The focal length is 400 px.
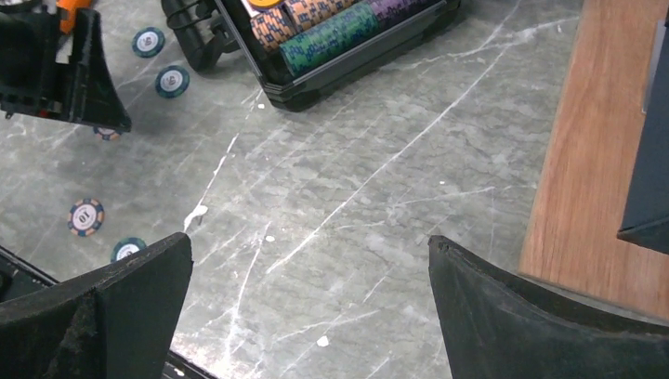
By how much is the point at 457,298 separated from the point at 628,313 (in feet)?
1.000

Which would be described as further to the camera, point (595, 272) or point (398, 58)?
point (398, 58)

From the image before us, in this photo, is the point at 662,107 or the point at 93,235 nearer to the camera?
the point at 662,107

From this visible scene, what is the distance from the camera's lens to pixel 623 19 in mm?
392

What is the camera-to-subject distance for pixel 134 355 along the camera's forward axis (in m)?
0.103

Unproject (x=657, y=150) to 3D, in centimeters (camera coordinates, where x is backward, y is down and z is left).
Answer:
(-9.0, -0.9, -7.1)

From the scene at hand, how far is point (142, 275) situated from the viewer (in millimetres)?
107

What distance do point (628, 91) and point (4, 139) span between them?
2.172 feet

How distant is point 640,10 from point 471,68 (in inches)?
6.45

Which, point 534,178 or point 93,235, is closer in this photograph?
point 534,178

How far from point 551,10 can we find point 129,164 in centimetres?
47.1

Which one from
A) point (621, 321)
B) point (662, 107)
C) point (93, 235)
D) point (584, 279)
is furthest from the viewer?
point (93, 235)

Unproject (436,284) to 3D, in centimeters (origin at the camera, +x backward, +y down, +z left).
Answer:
(-13.7, 3.2, -3.4)

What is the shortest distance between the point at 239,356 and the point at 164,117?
0.863 feet

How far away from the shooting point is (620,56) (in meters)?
0.382

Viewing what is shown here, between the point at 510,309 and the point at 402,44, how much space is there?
0.363m

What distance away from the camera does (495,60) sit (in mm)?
409

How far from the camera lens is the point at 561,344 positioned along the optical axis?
0.215 ft

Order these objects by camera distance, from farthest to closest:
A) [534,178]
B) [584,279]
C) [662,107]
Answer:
1. [534,178]
2. [584,279]
3. [662,107]

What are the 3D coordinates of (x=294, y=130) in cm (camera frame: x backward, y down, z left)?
(-41.5, -6.1, 4.2)

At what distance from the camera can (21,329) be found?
2.53 inches

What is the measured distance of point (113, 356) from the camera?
0.092 m

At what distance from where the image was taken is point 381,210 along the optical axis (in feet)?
1.252
